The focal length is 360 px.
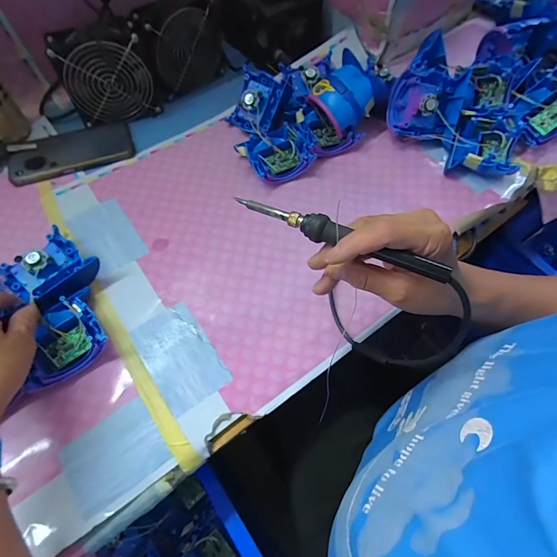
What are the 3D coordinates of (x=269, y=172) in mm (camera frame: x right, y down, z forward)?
(-12, -142, 476)

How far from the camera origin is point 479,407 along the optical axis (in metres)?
0.259

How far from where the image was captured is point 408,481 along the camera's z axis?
245 mm

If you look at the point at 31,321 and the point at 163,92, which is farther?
the point at 163,92

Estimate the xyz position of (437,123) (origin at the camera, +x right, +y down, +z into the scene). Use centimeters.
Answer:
(21.6, -21.0, 48.3)

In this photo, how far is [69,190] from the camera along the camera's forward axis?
482 mm

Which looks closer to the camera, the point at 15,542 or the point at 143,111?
the point at 15,542

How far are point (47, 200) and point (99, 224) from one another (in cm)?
8.4

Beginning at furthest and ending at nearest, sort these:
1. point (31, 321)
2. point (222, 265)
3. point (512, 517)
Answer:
1. point (222, 265)
2. point (31, 321)
3. point (512, 517)

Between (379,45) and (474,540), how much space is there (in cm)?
63.0

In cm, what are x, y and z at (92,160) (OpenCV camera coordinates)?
(-26.2, -16.7, 50.1)

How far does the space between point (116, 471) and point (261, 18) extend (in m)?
0.622

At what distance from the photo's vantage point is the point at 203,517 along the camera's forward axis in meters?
0.471

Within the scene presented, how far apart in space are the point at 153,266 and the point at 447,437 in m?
0.346

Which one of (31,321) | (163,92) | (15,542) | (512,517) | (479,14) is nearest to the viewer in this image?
(512,517)

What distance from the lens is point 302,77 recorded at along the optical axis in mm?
519

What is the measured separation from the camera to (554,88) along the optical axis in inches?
18.28

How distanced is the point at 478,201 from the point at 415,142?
0.403ft

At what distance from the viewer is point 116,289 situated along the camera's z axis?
414 millimetres

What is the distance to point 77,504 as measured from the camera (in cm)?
31.0

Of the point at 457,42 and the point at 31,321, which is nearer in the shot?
the point at 31,321

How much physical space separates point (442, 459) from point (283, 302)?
222 mm

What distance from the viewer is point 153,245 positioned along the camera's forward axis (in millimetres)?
441
